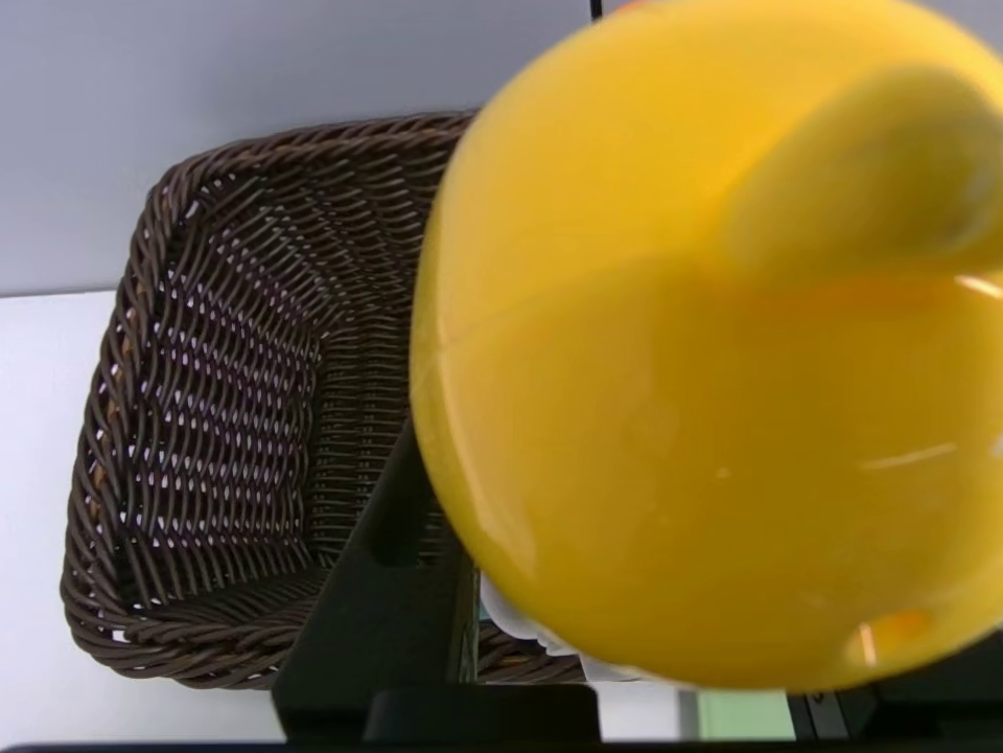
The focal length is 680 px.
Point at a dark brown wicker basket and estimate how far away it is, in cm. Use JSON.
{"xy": [248, 395], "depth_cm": 29.1}
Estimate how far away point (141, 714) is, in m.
0.293
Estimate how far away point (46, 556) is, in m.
0.333
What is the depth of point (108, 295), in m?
0.399
